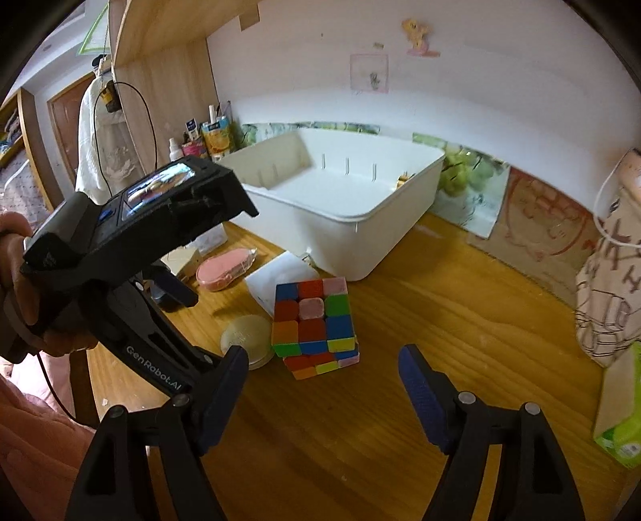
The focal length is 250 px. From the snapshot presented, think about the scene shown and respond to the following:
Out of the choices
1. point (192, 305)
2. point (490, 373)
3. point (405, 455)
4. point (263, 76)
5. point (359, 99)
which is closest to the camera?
point (405, 455)

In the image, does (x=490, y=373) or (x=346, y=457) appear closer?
(x=346, y=457)

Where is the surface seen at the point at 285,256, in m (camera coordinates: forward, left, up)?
(0.252, 0.040, 0.027)

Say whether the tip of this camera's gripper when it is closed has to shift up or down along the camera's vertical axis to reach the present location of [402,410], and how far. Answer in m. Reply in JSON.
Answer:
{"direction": "down", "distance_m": 0.061}

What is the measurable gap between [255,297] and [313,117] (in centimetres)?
39.7

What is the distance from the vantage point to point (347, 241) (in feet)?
0.68

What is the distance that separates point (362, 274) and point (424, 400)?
6.83 inches

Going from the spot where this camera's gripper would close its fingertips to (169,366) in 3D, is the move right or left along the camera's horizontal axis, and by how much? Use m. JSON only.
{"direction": "left", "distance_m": 0.079}

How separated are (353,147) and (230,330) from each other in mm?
367

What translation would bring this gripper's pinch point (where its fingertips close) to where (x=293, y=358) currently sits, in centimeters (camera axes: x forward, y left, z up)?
(3.8, 2.3, -1.7)

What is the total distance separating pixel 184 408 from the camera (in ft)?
0.21

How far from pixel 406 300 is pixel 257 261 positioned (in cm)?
18.1

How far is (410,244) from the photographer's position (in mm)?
292

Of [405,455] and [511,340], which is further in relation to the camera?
[511,340]

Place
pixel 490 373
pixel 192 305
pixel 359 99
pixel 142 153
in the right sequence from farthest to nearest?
pixel 142 153
pixel 359 99
pixel 192 305
pixel 490 373

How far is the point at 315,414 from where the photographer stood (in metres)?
0.17

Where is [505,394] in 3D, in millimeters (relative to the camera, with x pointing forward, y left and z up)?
(154, -156, -96)

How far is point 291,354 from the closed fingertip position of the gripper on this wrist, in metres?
0.04

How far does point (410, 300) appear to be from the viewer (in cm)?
23.5

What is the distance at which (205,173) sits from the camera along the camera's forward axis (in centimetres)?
10.8

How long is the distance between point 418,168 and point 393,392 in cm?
32.6

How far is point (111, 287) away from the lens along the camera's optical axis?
87 mm

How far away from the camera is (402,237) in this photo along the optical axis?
0.29 metres

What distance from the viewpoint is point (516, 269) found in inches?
9.59

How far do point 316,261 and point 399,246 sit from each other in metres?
0.11

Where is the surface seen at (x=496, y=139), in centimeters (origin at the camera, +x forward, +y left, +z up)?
(22.9, -22.9, 19.2)

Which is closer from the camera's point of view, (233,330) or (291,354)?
(291,354)
